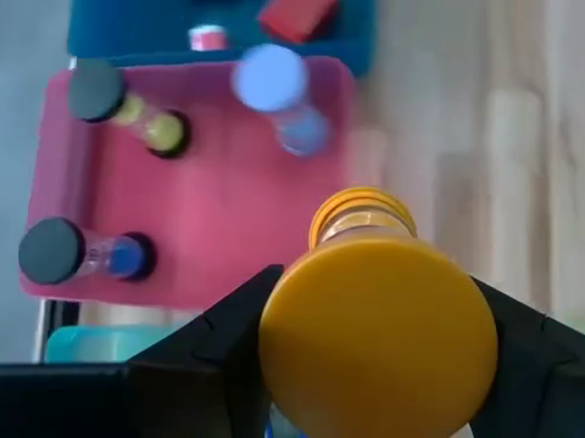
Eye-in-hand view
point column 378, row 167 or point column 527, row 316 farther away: Point column 378, row 167
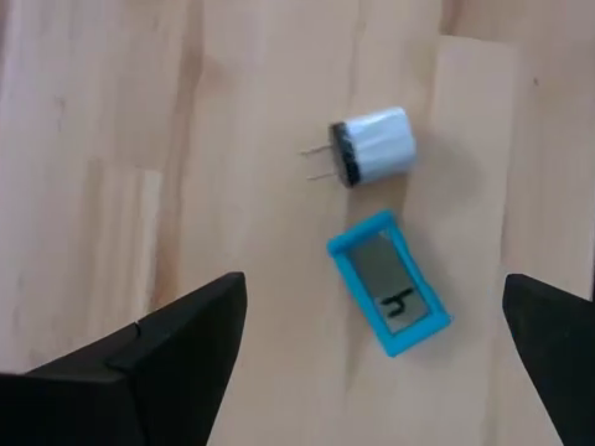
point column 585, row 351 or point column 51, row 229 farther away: Point column 51, row 229
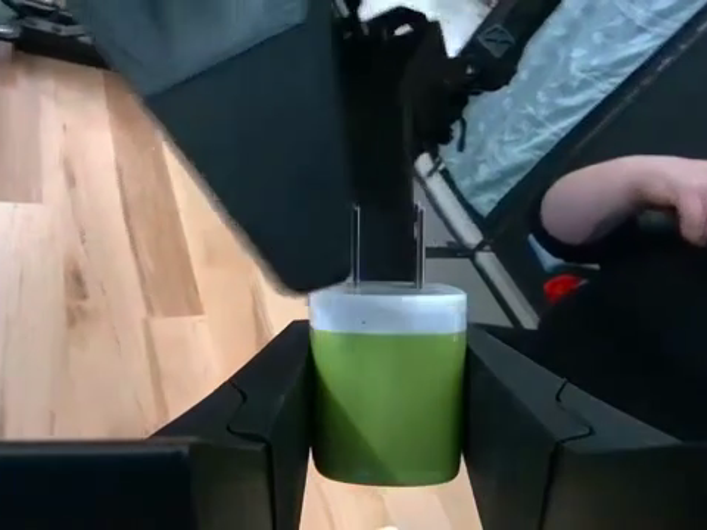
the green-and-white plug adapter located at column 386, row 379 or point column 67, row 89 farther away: Point column 67, row 89
